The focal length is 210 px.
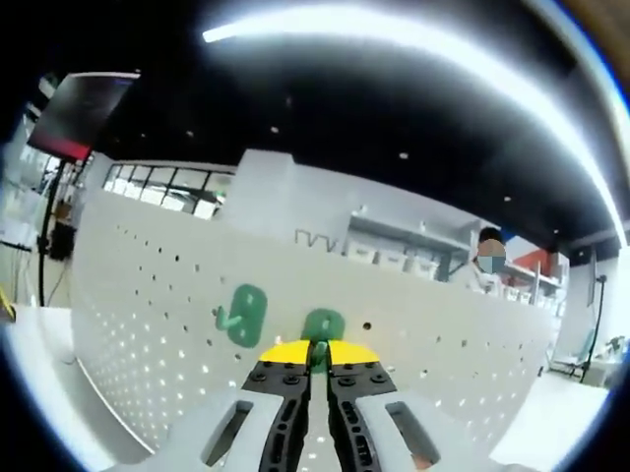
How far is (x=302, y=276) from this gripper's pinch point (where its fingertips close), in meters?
0.040

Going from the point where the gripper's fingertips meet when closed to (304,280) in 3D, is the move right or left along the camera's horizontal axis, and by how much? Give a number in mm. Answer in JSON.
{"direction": "left", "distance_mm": 20}

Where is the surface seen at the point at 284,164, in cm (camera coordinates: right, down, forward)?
(-46.5, -109.4, 273.1)

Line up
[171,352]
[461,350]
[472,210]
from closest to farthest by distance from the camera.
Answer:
[461,350]
[171,352]
[472,210]

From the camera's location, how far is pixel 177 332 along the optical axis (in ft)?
0.430

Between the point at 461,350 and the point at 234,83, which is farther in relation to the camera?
the point at 234,83

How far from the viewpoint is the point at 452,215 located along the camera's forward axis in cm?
249.9

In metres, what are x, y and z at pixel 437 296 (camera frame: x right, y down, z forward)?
(0.078, 0.035, 0.118)

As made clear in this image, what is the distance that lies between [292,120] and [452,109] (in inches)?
66.99

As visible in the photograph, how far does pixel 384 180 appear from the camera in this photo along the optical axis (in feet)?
8.843

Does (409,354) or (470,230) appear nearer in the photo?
(409,354)

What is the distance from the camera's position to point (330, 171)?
2.773m

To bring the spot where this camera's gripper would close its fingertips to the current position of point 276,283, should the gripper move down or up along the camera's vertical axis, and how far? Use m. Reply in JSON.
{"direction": "up", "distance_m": 0.029}

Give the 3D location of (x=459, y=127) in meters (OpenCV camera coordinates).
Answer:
(1.368, -1.131, 1.452)

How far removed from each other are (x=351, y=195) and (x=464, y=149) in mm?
1554

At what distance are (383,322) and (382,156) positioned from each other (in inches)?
99.90

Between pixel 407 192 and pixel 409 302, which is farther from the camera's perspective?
pixel 407 192

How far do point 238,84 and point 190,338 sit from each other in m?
2.450

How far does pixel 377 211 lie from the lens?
2605 mm

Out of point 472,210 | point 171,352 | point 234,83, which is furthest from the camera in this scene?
point 472,210

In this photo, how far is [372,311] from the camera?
121mm

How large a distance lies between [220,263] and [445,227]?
9.724 ft

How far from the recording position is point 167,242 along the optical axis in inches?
5.75

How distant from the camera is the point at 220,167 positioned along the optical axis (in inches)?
131.10

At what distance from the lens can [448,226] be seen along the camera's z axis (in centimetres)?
247.5

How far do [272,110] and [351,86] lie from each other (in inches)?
38.77

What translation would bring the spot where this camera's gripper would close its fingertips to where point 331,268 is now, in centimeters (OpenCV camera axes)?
(-0.3, -3.9, 0.1)
